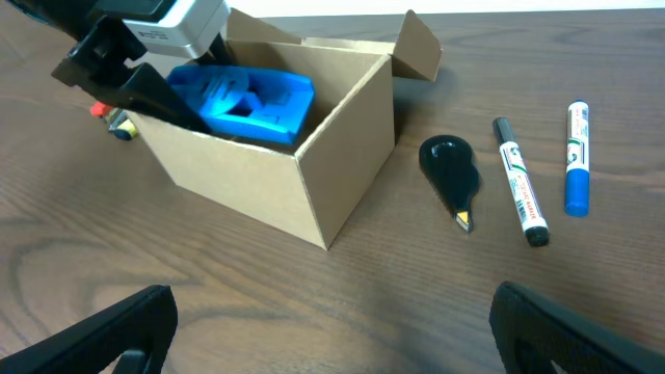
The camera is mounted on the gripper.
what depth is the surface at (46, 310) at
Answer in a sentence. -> It's 27.6 centimetres away.
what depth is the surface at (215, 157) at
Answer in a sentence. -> It's 25.4 centimetres away.
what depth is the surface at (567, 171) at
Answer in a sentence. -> It's 27.0 centimetres away.
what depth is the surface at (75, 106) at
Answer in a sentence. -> It's 54.5 centimetres away.
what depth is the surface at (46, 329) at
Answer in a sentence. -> It's 26.4 centimetres away.
